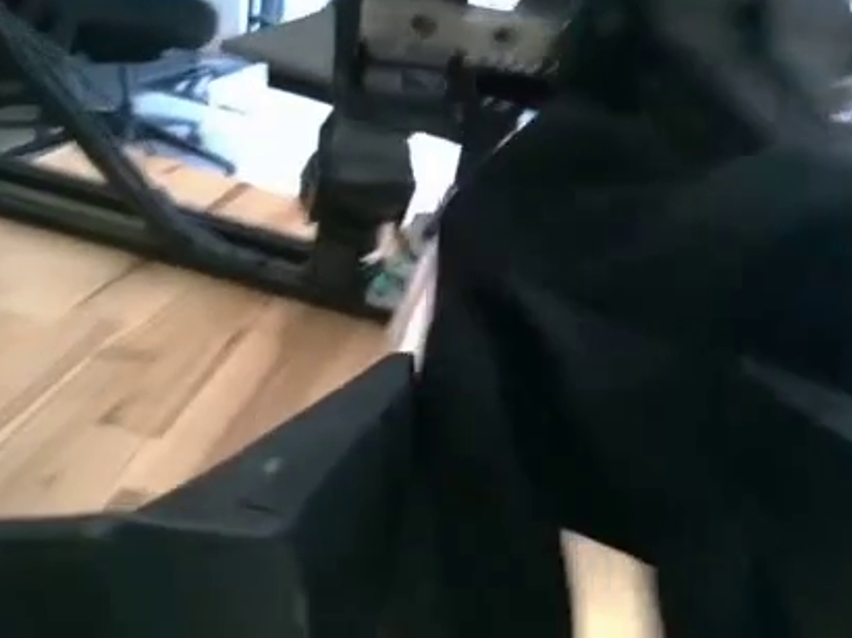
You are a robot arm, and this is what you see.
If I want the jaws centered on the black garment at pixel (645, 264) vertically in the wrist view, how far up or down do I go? up 1.7 cm
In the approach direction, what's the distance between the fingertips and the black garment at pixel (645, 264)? roughly 0.7 cm
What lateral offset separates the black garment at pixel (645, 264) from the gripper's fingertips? right 0.8 cm
